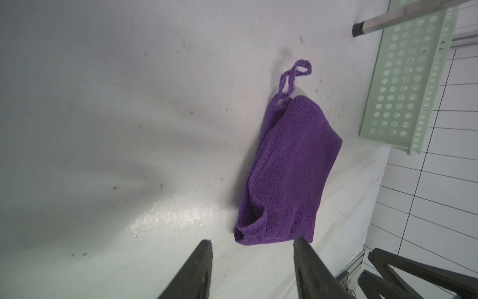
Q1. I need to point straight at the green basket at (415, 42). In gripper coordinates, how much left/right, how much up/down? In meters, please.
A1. 0.28 meters to the right, 0.11 meters up

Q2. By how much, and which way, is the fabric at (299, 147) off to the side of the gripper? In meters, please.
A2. 0.06 meters to the right

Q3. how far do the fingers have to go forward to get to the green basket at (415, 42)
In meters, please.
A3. 0.26 meters

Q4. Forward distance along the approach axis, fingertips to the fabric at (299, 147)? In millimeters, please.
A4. 116 millimeters

